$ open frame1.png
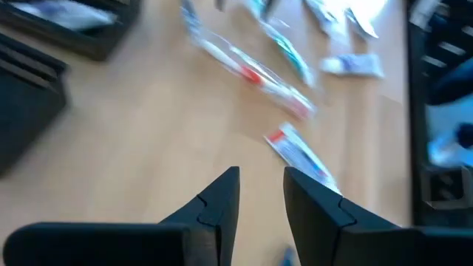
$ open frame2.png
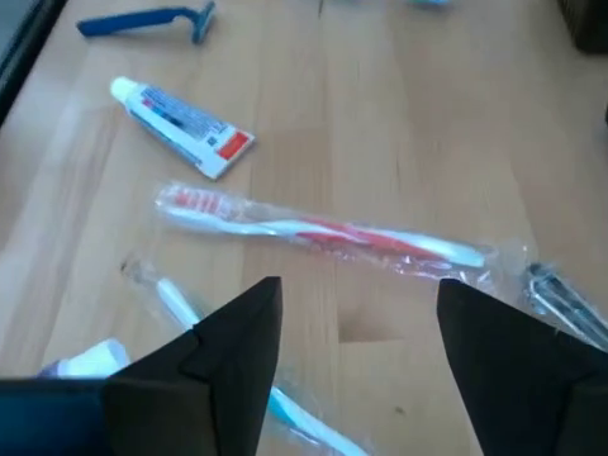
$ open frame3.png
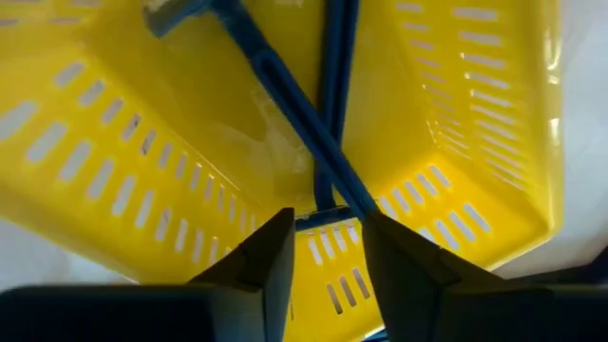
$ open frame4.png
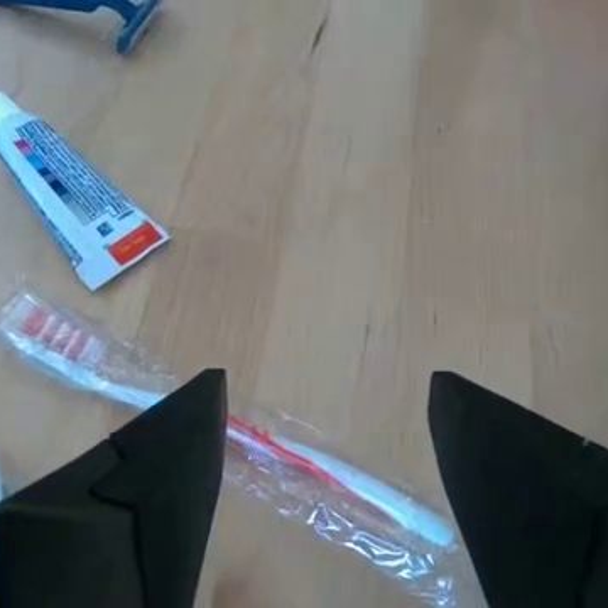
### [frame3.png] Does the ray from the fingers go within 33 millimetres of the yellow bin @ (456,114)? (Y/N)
N

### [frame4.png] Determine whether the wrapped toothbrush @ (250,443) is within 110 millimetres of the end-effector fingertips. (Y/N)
Y

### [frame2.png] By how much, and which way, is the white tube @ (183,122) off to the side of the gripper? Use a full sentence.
To be in line with the white tube @ (183,122), the fingertips should slide 97 millimetres to the left.

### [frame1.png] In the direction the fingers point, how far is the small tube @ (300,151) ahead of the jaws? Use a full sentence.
Along the tool axis, the small tube @ (300,151) sits beyond the tool tip by 143 millimetres.

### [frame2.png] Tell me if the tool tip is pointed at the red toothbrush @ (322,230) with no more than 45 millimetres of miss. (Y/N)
Y

